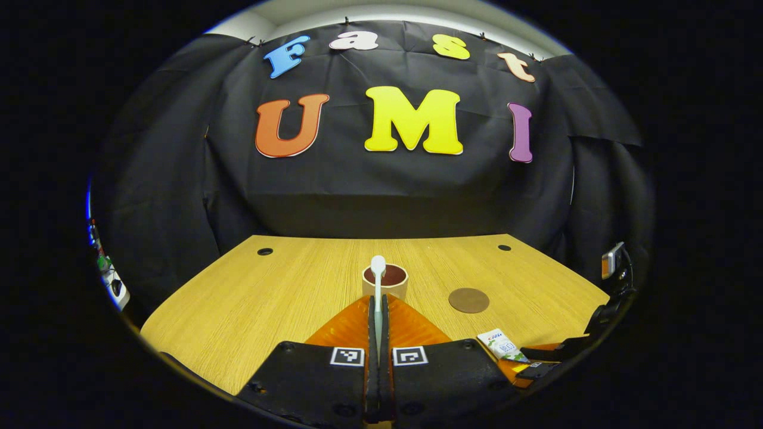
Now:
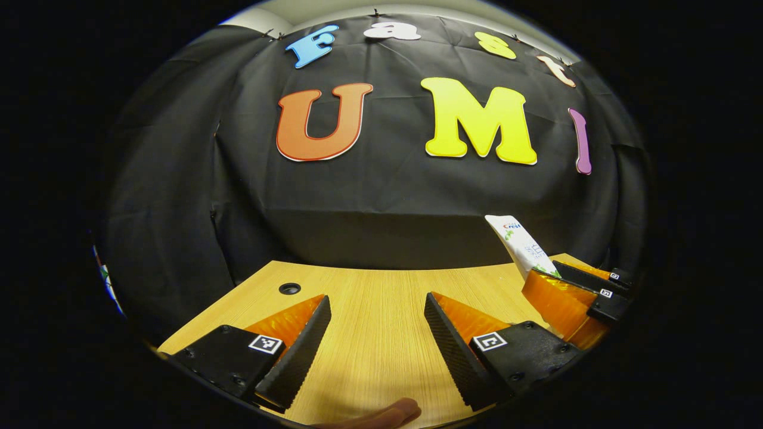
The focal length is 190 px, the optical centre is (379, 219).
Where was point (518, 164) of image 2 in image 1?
[443, 154]
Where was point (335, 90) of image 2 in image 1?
[300, 100]
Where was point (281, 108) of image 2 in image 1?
[259, 115]
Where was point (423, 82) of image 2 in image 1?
[368, 91]
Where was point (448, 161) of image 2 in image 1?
[383, 154]
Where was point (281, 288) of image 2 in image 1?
[259, 250]
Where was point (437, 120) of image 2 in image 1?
[375, 123]
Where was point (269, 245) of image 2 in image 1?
[249, 222]
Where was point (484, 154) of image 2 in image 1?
[412, 147]
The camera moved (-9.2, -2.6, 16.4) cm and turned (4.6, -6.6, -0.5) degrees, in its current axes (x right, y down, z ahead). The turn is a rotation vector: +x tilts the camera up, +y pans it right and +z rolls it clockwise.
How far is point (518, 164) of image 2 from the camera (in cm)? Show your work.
In image 1: (443, 154)
Lens distortion: too large to triangulate
Depth ≈ 40.0 cm
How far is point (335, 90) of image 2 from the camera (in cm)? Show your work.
In image 1: (300, 100)
Lens distortion: too large to triangulate
Depth ≈ 41.9 cm
